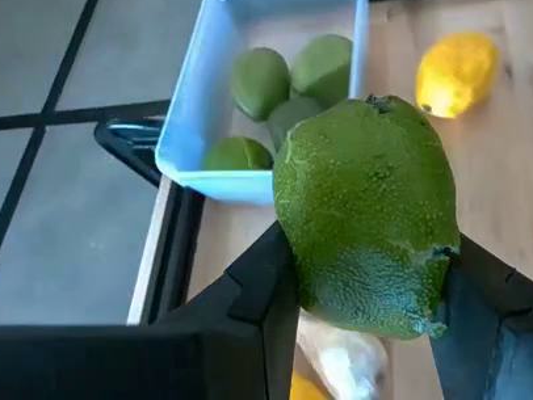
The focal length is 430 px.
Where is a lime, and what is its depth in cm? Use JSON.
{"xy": [370, 217], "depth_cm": 7.7}
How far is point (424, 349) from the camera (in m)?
0.242
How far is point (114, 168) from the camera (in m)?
1.517
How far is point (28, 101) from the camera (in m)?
1.823
